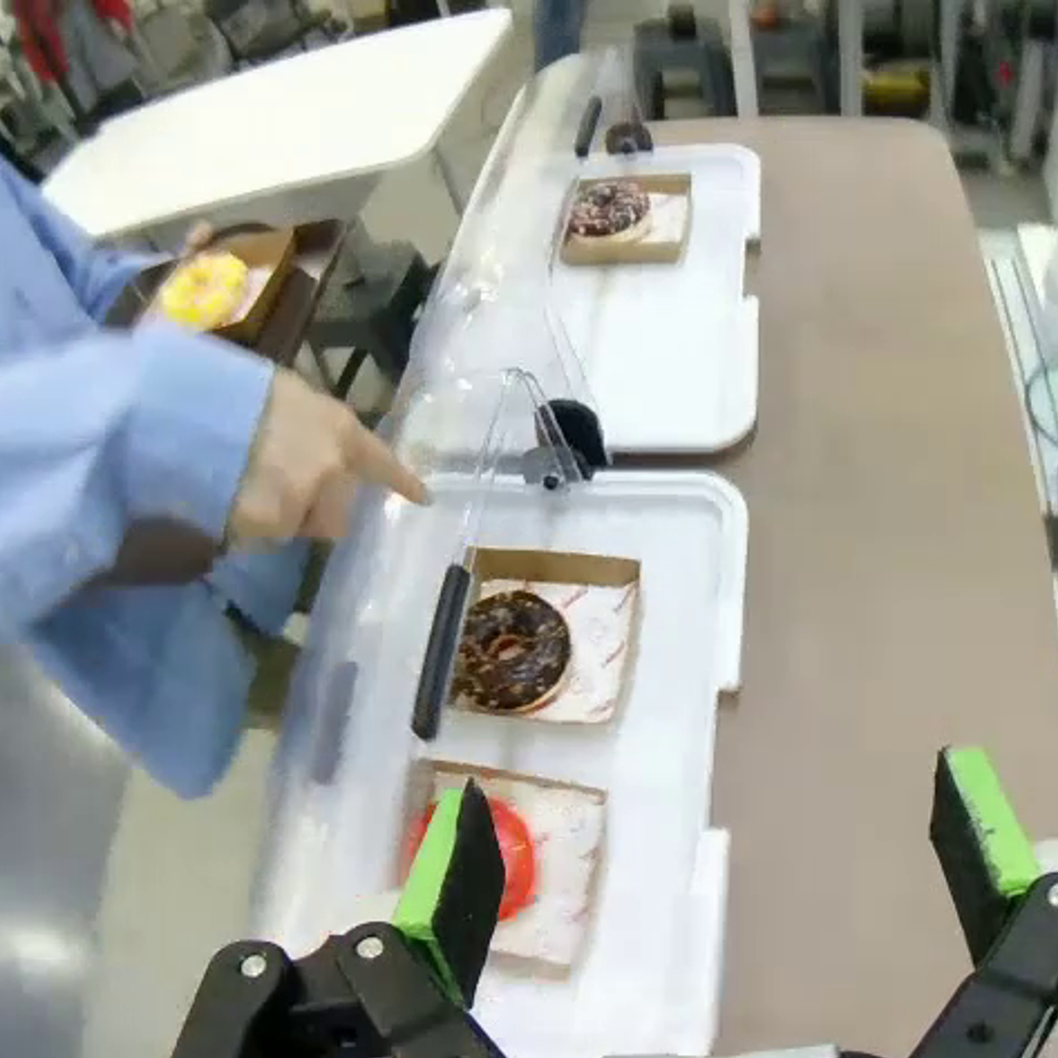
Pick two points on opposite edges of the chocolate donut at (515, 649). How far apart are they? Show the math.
Real span ≈ 9.2 cm
Edge pixels: (502, 709), (526, 590)
Span in pixels = √((526 - 502)² + (709 - 590)²) = 121 px
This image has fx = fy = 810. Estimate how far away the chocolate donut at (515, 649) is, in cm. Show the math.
Depth = focal length · real span / span in pixels = 810 · 9.2 / 121 = 61.6 cm
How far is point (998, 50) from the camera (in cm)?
225.8
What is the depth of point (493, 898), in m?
0.13
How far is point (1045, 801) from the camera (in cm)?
49.5
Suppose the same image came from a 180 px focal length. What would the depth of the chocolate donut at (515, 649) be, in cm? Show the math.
Depth = focal length · real span / span in pixels = 180 · 9.2 / 121 = 13.7 cm
